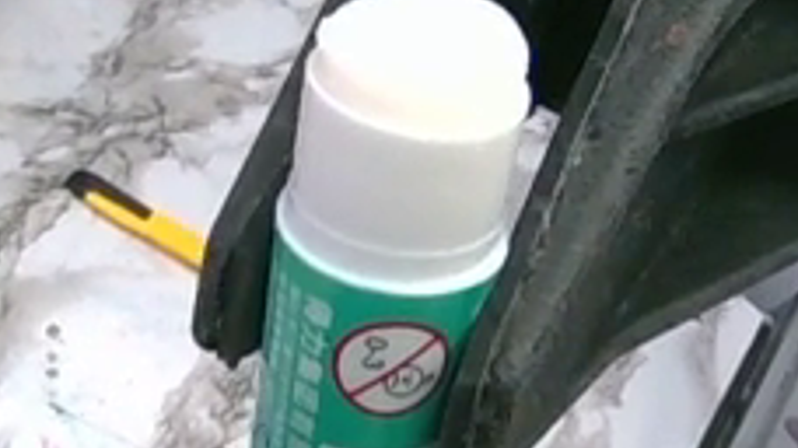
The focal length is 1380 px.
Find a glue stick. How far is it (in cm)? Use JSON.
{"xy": [390, 236], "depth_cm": 10.5}
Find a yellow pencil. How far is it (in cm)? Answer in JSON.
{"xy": [96, 194], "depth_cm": 61.6}
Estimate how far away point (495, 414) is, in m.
0.11
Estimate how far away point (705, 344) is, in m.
0.80
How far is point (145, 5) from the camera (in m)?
0.70
